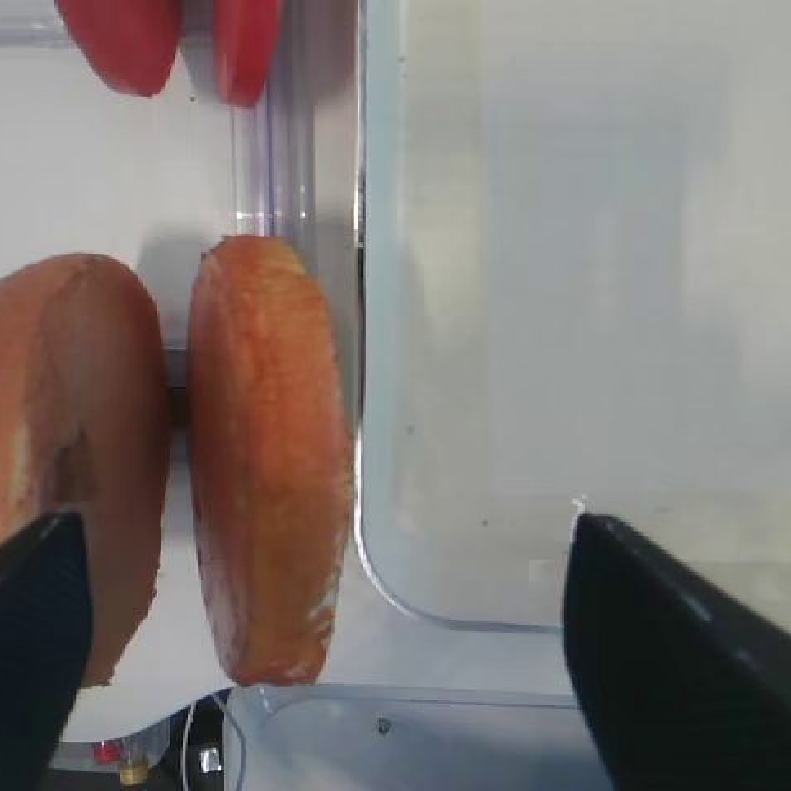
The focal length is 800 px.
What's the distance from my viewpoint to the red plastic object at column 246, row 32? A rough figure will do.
roughly 14 centimeters
